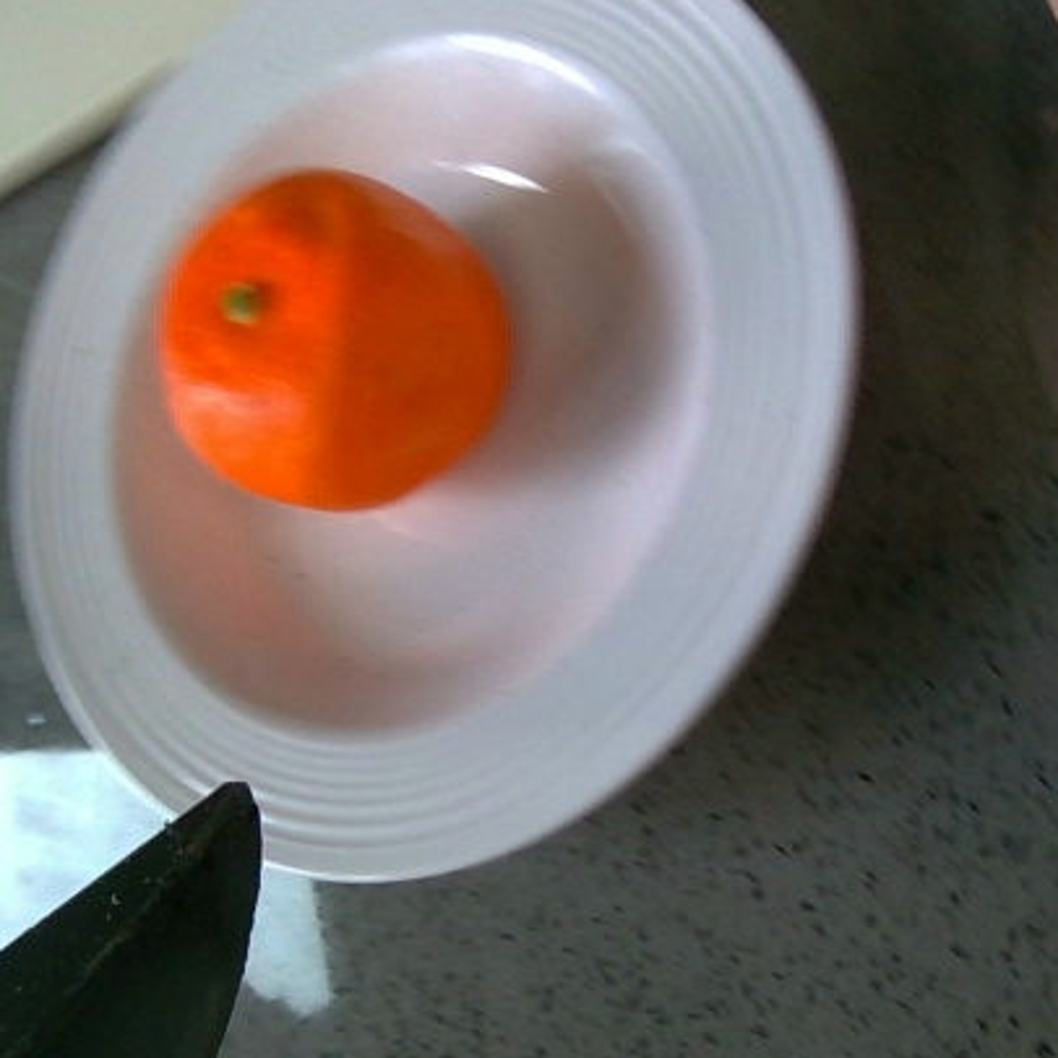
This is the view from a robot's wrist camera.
Q: Compute the depth of the orange in camera coordinates.
A: 200 mm
Q: How wide does the hand have to open to take the orange?
A: 71 mm
Q: What is the depth value of the plate at pixel (433, 676)?
A: 234 mm
